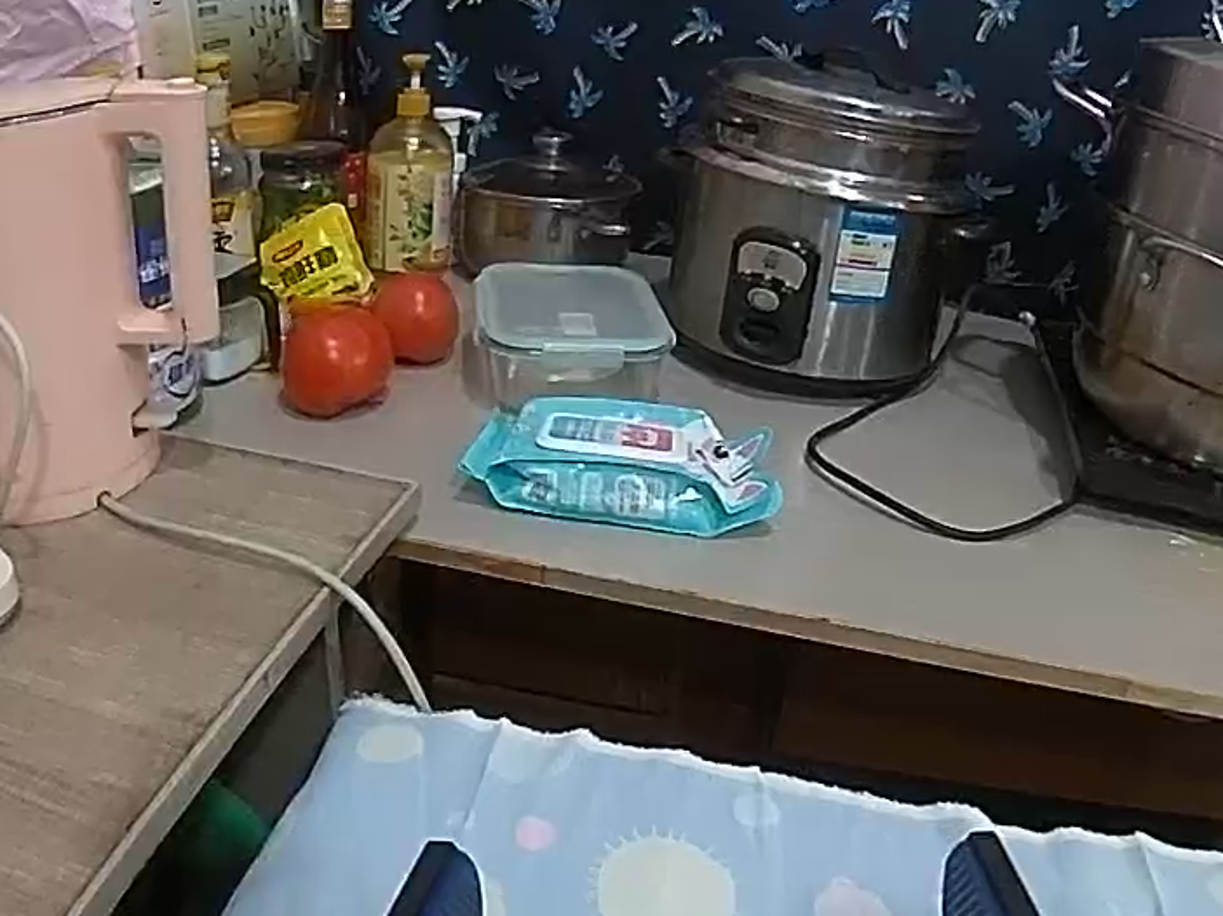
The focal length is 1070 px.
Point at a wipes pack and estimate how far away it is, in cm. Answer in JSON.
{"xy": [563, 457], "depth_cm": 66.3}
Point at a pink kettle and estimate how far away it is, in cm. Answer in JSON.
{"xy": [11, 173], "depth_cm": 44.1}
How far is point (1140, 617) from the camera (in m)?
0.669
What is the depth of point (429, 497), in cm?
67.2
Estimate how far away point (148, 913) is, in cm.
40.9
